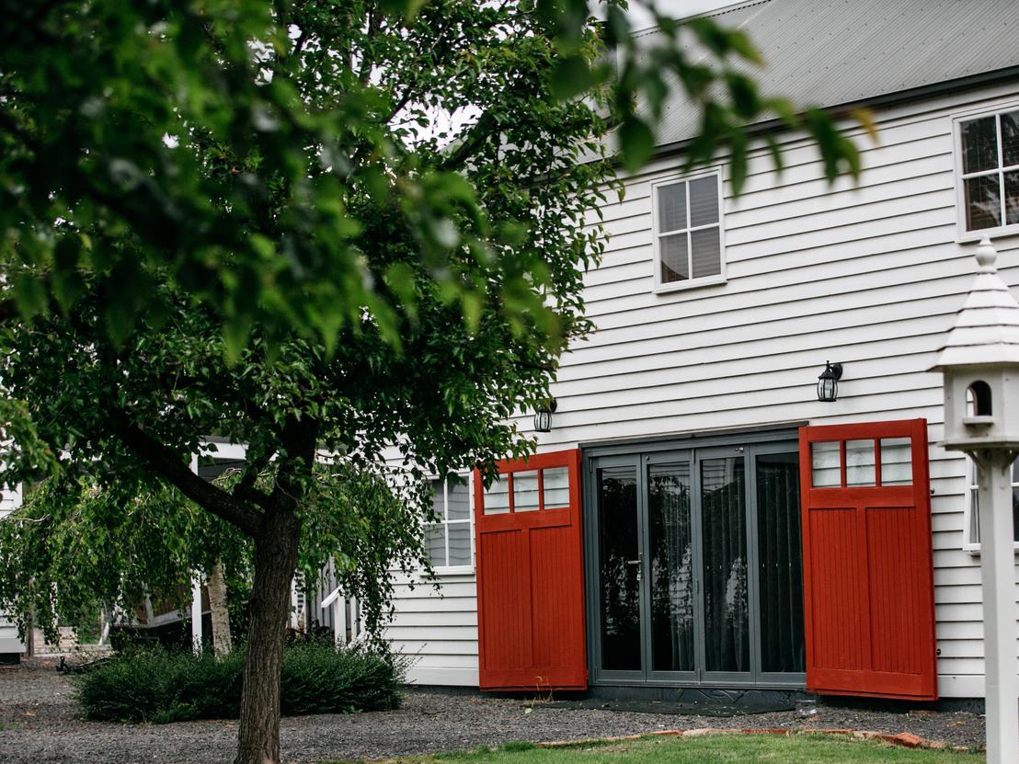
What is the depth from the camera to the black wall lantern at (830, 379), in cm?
1148.4
